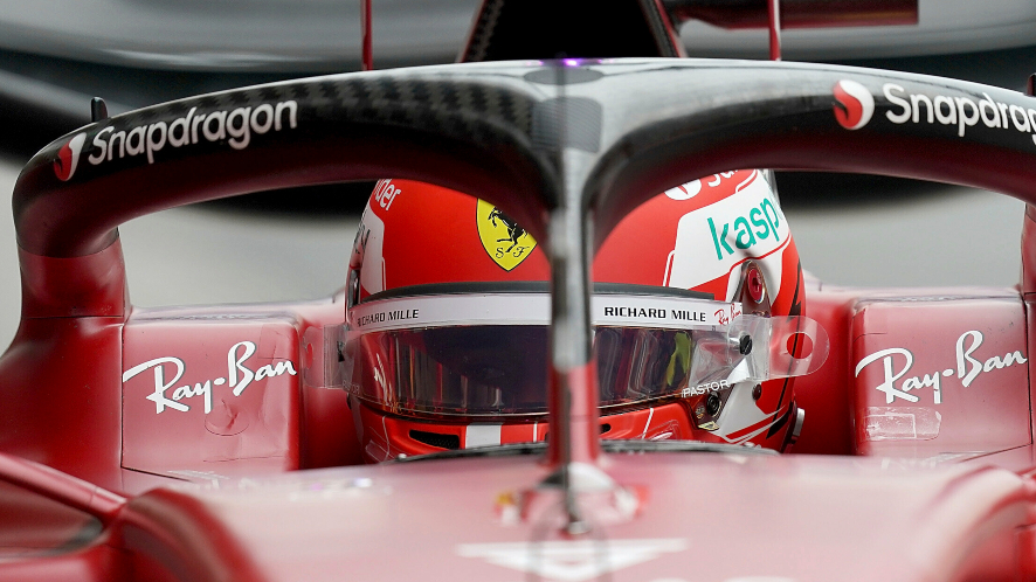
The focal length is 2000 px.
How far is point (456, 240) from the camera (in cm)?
115.1
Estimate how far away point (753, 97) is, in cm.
82.6
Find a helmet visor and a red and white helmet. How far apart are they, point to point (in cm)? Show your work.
Helmet visor: at (517, 350), depth: about 109.6 cm
Red and white helmet: at (495, 321), depth: about 109.6 cm
Gap in the image plane: about 2.0 cm
Depth gap = 109.6 - 109.6 = 0.0 cm
Distance = sqrt(gap in the image plane^2 + depth gap^2) = sqrt(2.0^2 + 0.0^2) = 2.0 cm
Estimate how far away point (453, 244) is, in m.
1.149
